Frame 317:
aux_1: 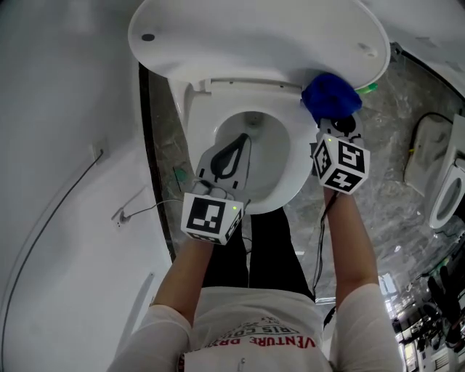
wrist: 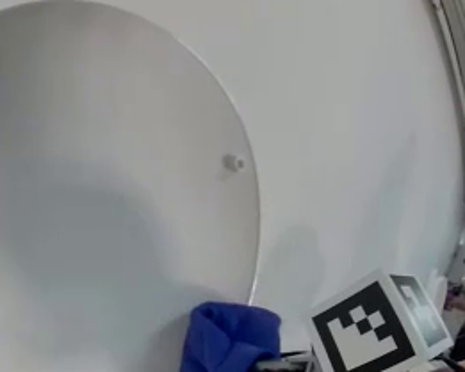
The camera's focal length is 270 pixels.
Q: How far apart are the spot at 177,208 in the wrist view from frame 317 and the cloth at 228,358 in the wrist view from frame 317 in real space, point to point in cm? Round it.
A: roughly 15 centimeters
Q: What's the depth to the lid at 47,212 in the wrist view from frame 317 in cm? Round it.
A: About 19 centimeters from the camera.
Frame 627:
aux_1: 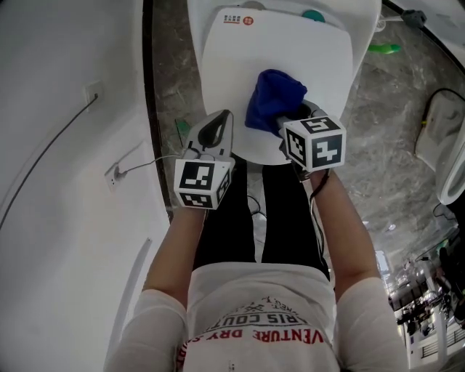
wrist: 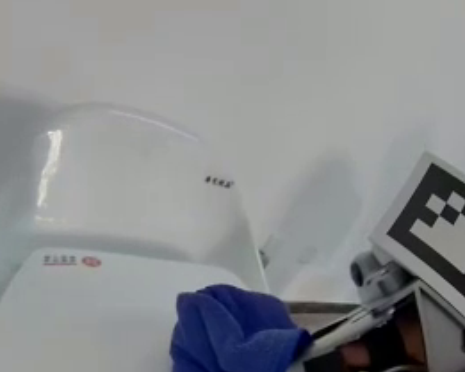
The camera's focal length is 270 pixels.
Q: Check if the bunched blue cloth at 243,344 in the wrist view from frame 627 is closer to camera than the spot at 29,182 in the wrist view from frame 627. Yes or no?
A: yes
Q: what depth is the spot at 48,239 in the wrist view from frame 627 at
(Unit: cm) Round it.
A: 26 centimeters from the camera.
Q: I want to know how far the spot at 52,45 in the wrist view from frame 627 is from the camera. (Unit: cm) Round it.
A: The depth is 49 centimeters.
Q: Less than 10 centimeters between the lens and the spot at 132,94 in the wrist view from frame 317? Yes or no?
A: no
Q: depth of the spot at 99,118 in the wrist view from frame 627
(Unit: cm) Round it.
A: I'd say 32 centimeters.
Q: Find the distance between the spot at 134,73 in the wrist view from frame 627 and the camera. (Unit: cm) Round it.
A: Roughly 61 centimeters from the viewpoint.
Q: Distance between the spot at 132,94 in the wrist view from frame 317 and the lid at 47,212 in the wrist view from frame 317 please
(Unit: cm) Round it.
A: Around 13 centimeters.
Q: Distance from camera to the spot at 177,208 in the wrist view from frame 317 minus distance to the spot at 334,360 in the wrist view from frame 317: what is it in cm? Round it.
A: Estimated 12 centimeters.
